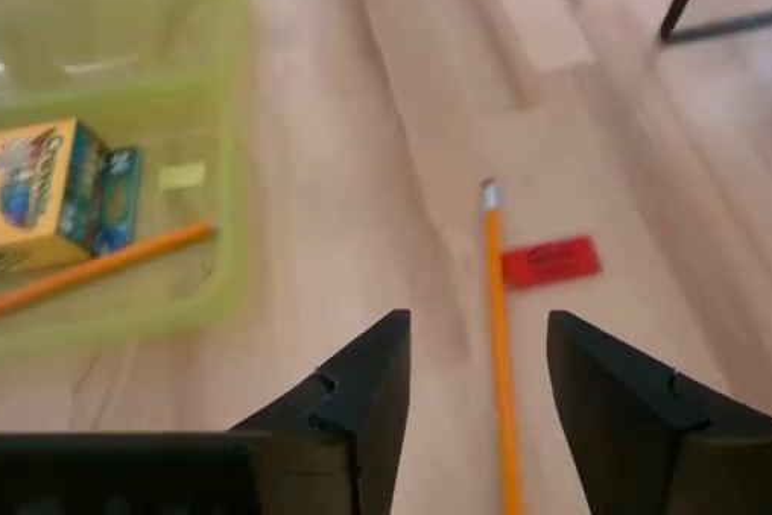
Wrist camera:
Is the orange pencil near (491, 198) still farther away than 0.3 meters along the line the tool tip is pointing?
no
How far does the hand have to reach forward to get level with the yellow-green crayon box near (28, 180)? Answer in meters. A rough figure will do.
about 0.14 meters
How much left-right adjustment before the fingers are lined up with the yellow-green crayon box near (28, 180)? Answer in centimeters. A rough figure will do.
21 centimeters to the left
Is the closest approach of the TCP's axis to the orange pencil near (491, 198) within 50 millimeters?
yes
